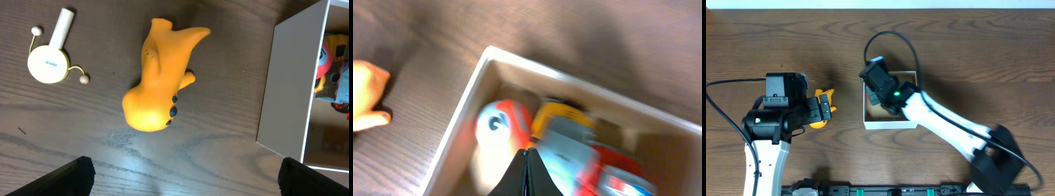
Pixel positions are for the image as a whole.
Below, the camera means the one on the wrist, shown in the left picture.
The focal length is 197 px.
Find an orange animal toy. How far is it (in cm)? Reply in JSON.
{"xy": [158, 80], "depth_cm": 22.2}
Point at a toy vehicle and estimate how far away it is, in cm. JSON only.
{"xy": [346, 68], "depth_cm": 24.7}
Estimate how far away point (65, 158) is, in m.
0.277
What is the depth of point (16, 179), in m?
0.271
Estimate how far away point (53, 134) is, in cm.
27.4
